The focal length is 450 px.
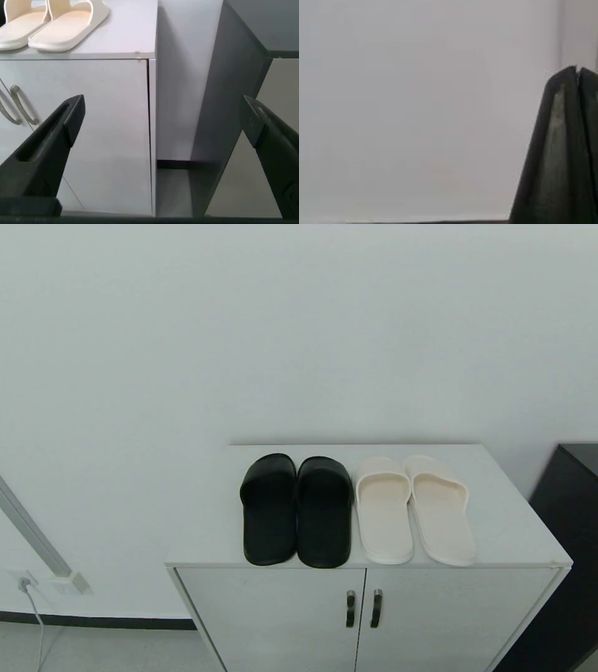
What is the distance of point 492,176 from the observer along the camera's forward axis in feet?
2.791

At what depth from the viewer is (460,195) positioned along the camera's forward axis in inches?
35.41

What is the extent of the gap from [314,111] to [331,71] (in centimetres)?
9.5

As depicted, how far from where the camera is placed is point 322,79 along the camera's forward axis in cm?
73.2

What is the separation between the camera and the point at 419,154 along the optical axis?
0.825 m

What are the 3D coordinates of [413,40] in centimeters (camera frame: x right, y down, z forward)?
(-4.8, -10.1, 66.3)

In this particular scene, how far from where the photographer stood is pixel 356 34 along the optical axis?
0.667 m

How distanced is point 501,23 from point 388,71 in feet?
0.625

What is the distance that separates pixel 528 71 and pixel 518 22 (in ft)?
0.283

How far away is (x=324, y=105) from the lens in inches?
30.24

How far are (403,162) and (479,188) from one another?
15.3 cm

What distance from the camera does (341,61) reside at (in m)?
0.703

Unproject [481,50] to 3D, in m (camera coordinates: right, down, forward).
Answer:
(0.048, -0.089, 0.660)

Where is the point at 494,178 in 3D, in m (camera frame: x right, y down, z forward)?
(0.088, 0.126, 0.857)

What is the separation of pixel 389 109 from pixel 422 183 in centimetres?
19.1

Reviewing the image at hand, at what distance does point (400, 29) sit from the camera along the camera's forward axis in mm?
654

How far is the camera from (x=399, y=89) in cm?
72.8
